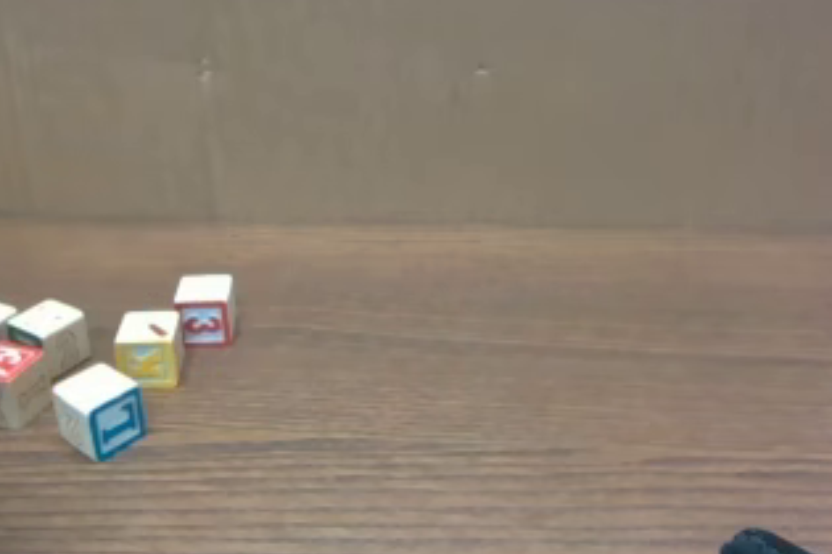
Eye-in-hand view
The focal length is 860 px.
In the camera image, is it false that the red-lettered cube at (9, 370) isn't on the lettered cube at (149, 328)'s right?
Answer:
No.
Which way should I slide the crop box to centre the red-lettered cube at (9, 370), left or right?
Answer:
Left.
